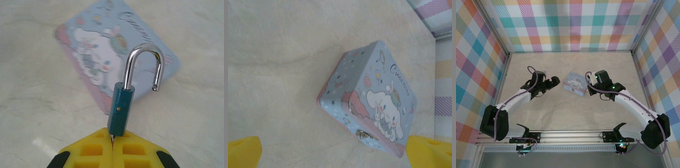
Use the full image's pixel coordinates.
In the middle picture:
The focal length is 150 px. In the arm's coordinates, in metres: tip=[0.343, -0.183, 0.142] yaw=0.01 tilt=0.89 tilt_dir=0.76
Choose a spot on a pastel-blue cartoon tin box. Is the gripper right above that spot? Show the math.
Pastel-blue cartoon tin box: at (378, 99)
Where the gripper would land: (268, 124)
Error right in the image ≈ 0.126 m
Error up in the image ≈ 0.032 m
Image right, in the arm's axes = (cos(yaw), sin(yaw)) = (cos(0.01), sin(0.01)) = (1.000, 0.010)
Image up, in the arm's axes = (-sin(yaw), cos(yaw)) = (-0.010, 1.000)
Move = error right * image right + error up * image up = 0.126 * (1.000, 0.010) + 0.032 * (-0.010, 1.000) = (0.126, 0.033) m
New position = tip + move = (0.343, -0.183) + (0.126, 0.033) = (0.469, -0.150) m
Distance to move = sqrt(0.126^2 + 0.033^2) = 0.130 m
Lined up (within 0.02 m)? 0.130 >= 0.02, so no
